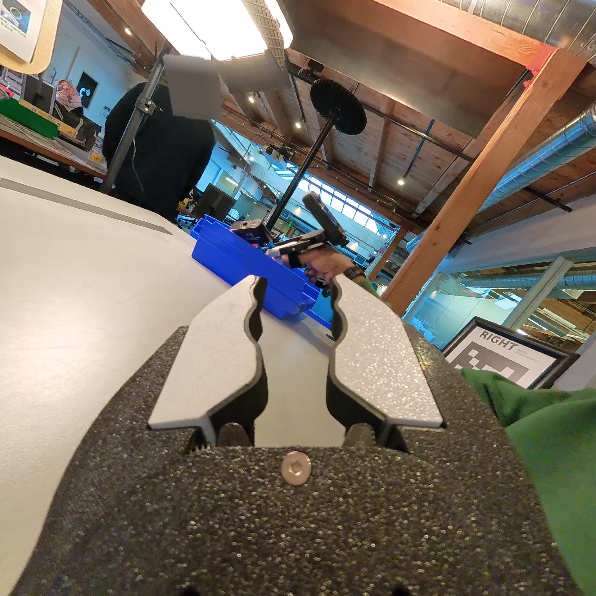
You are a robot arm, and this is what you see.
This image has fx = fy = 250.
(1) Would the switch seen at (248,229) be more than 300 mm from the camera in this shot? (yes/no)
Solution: Yes.
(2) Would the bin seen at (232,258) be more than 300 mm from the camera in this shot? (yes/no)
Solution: Yes.
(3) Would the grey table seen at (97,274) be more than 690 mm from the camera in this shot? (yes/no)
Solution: No.
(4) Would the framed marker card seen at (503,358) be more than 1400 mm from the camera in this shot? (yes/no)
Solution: No.
